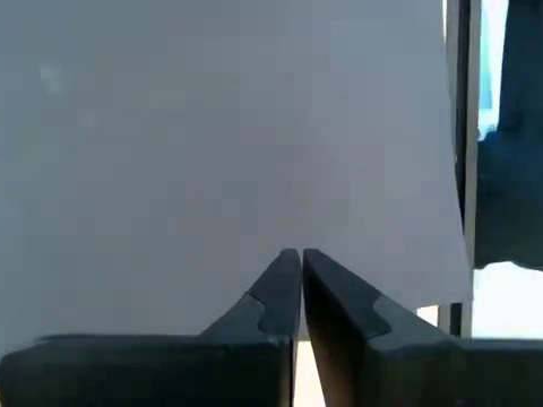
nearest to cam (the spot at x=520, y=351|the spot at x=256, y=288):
the spot at x=520, y=351
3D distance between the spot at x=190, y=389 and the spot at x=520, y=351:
3.1 cm
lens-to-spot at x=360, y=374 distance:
6.1 cm
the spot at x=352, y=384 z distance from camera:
6.5 cm
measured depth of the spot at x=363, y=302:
7.2 cm
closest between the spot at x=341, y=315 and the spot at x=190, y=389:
the spot at x=190, y=389
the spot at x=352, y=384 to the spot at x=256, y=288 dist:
2.6 cm
